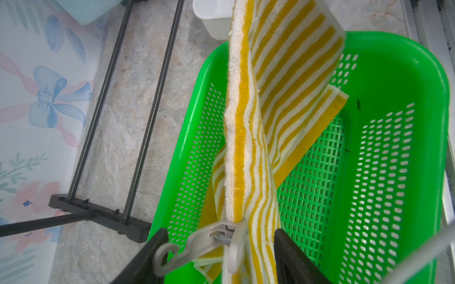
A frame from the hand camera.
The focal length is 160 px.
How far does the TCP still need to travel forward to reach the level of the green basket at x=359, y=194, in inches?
3.6 inches
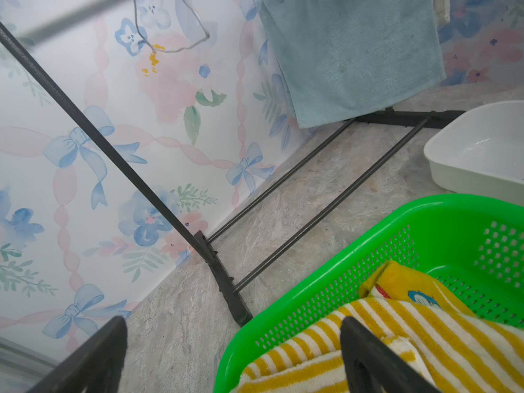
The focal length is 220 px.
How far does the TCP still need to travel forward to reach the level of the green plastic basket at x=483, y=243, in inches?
5.7 inches
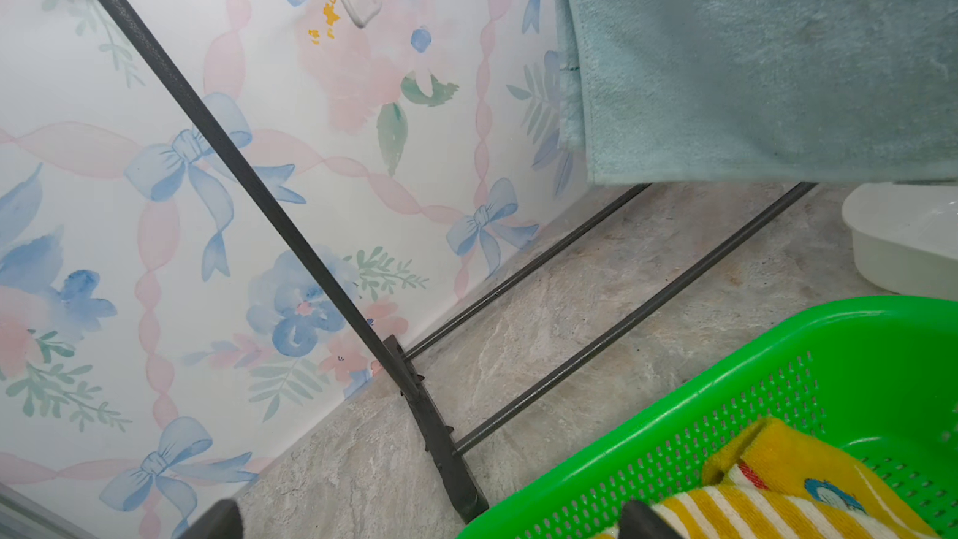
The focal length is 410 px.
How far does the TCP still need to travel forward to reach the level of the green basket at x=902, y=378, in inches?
5.7 inches
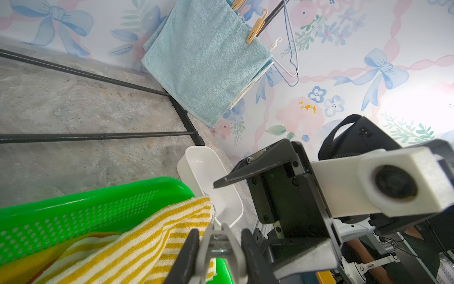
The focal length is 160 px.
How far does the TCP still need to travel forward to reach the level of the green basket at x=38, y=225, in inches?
2.2 inches
